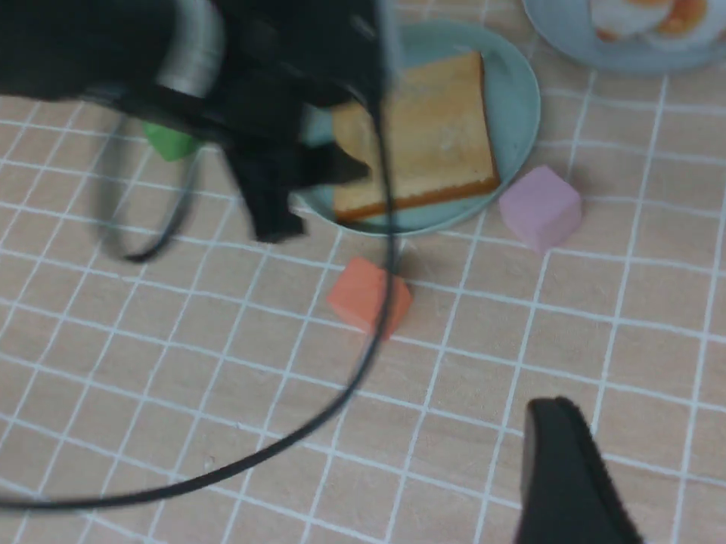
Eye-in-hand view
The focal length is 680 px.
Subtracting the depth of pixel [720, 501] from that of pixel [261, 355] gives 0.122 metres.
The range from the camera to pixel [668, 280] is 0.397 metres.
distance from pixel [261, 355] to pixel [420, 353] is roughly 0.110 metres
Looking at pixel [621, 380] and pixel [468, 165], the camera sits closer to pixel [621, 380].
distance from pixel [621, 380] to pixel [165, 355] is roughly 0.303 metres
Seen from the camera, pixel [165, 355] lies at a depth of 0.487 metres.
